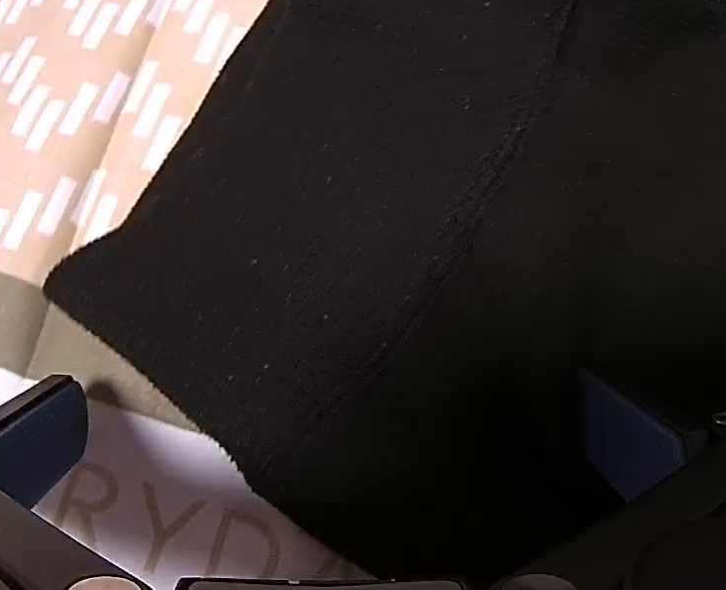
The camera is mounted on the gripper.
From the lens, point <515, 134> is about 6.3 in away.
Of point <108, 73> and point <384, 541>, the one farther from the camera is point <108, 73>.
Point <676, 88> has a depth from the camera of 6.4 in.
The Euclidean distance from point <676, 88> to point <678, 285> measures 2.0 in.
